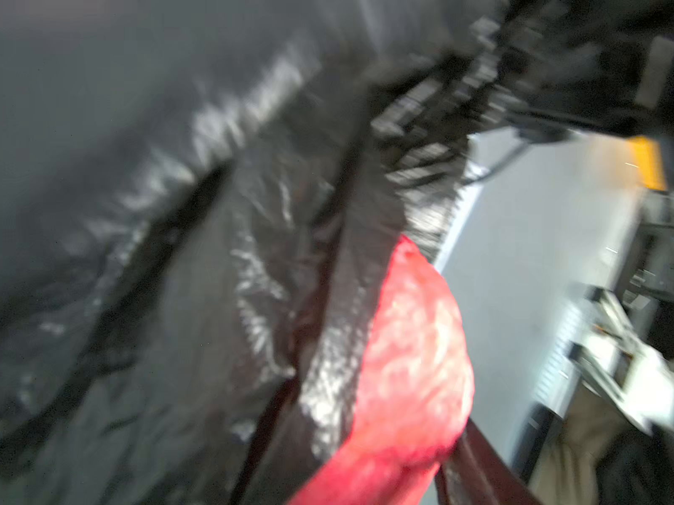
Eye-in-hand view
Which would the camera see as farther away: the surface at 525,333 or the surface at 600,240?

The surface at 600,240

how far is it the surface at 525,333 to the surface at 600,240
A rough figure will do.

259 mm

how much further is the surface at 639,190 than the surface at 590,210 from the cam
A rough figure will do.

87 mm

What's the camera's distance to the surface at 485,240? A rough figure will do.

356 mm

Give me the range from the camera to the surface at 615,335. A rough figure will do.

554 mm

